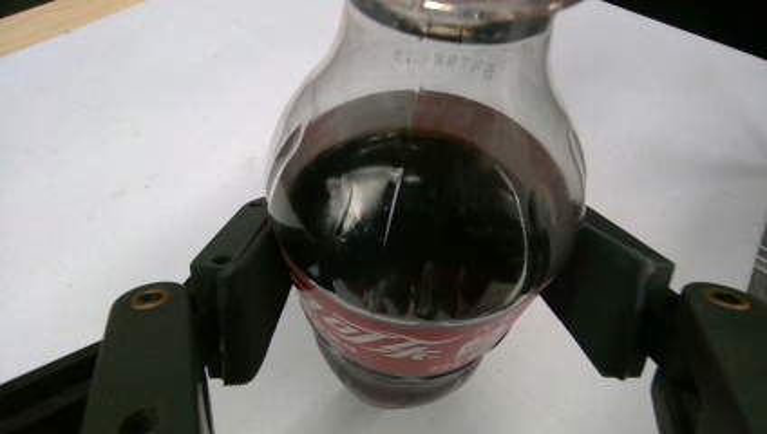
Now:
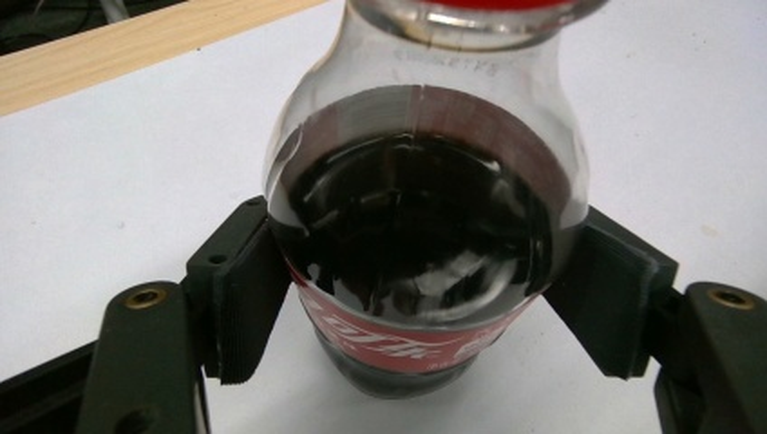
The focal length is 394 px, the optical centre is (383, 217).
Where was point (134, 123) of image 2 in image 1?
[21, 88]
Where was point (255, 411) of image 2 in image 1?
[150, 234]
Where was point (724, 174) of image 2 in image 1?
hidden
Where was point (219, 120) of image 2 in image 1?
[96, 78]
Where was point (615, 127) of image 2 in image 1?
hidden
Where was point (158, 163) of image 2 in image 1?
[49, 111]
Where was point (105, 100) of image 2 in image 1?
out of view
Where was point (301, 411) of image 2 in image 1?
[181, 228]
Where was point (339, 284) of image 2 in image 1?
on the gripper
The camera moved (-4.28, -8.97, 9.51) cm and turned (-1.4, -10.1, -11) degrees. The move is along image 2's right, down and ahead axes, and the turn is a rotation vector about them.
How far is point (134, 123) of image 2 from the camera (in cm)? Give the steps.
In image 1: (21, 88)
Lens distortion: small
With the camera's turn undone = (21, 88) rotated by (1.4, 10.1, 11) degrees = (156, 41)
Parallax in y = 41 - 123 = -82 px
Pixels from centre = 41 - 217 = -176 px
Depth = (focal length · move down - pixels from centre · move ahead) / parallax = (394 · (-8.97) - (-176) · 9.51) / (-82) = (-3534.18 - (-1673.76)) / (-82) = -1860.42 / (-82) = 22.7 cm
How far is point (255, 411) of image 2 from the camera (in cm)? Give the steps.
In image 1: (150, 234)
Lens distortion: small
With the camera's turn undone = (150, 234) rotated by (1.4, 10.1, 11) degrees = (237, 189)
Parallax in y = 189 - 411 = -222 px
Pixels from centre = 189 - 217 = -28 px
Depth = (focal length · move down - pixels from centre · move ahead) / parallax = (394 · (-8.97) - (-28) · 9.51) / (-222) = (-3534.18 - (-266.28)) / (-222) = -3267.9 / (-222) = 14.7 cm
